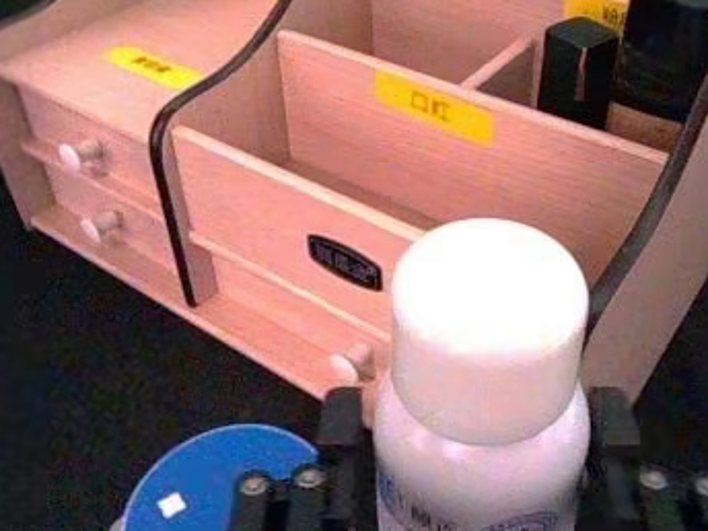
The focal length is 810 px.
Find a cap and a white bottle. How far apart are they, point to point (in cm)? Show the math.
Cap: at (490, 295), depth ~ 13.2 cm
White bottle: at (480, 418), depth ~ 13.2 cm
Difference across the image ~ 2.0 cm
Depth difference = 13.2 - 13.2 = 0.0 cm
Total distance = sqrt(difference across the image**2 + depth difference**2) = sqrt(2.0**2 + 0.0**2) = 2.0 cm
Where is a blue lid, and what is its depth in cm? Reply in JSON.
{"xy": [175, 523], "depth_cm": 20.6}
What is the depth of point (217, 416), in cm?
29.3
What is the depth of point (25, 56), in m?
0.342
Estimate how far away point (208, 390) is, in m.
0.303
